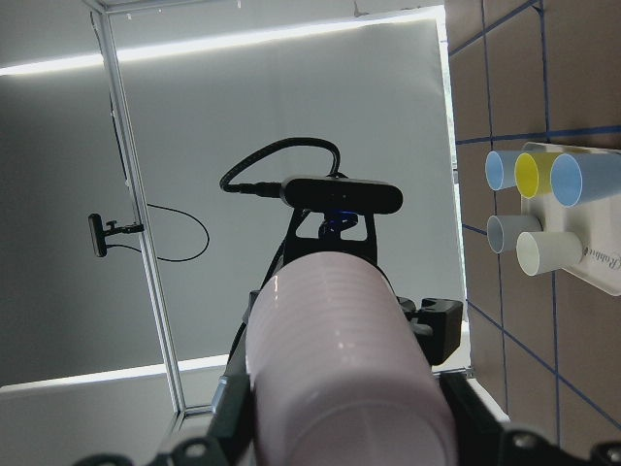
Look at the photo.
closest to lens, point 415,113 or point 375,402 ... point 375,402
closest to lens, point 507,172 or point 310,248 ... point 310,248
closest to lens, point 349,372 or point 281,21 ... point 349,372
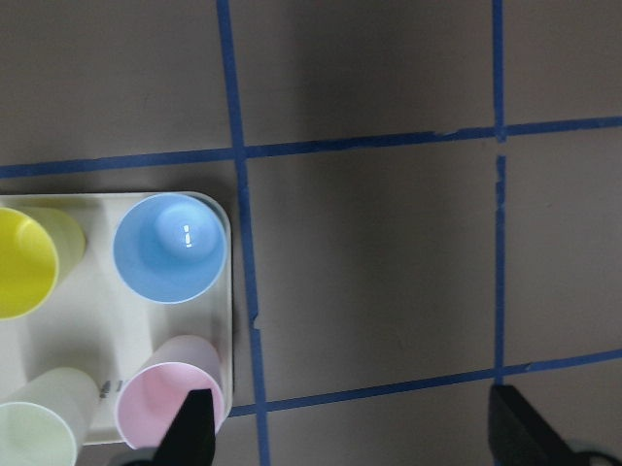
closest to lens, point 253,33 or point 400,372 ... point 253,33
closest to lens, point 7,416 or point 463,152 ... point 7,416
